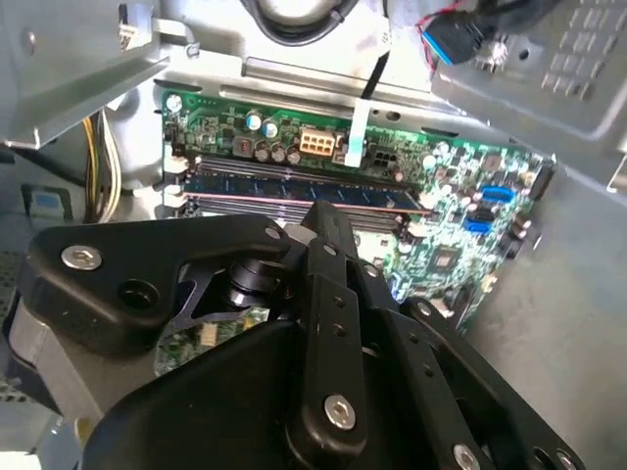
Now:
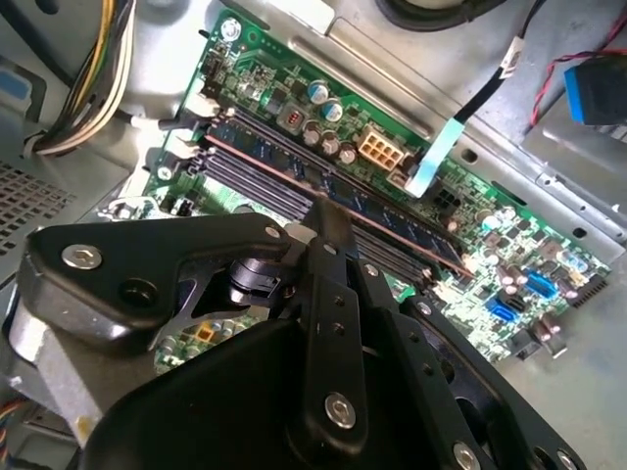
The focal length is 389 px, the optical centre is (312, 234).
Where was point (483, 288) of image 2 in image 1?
[453, 213]
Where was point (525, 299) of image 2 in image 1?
[493, 209]
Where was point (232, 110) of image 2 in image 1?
[199, 158]
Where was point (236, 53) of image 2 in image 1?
[185, 117]
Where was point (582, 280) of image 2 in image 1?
[531, 176]
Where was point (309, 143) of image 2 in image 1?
[262, 160]
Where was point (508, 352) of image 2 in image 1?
[501, 258]
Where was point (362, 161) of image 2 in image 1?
[308, 155]
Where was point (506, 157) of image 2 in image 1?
[424, 104]
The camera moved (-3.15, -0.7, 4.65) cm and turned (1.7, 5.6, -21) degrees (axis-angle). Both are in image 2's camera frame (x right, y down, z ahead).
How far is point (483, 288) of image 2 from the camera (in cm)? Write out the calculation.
In image 1: (453, 213)
Lens distortion: small
With the camera's turn undone = (453, 213) rotated by (-1.7, -5.6, 21) degrees = (408, 268)
Disparity in x = 408 - 483 = -75 px
Pixels from centre = 408 - 312 = 96 px
Depth = (focal length * move right - pixels from centre * move ahead) / disparity = (389 * (-3.15) - 96 * 4.65) / (-75) = (-1225.35 - 446.4) / (-75) = -1671.75 / (-75) = 22.3 cm
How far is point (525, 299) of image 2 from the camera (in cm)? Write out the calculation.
In image 1: (493, 209)
Lens distortion: small
With the camera's turn undone = (493, 209) rotated by (-1.7, -5.6, 21) degrees = (445, 278)
Disparity in x = 445 - 525 = -80 px
Pixels from centre = 445 - 312 = 133 px
Depth = (focal length * move right - pixels from centre * move ahead) / disparity = (389 * (-3.15) - 133 * 4.65) / (-80) = (-1225.35 - 618.45) / (-80) = -1843.8 / (-80) = 23.0 cm
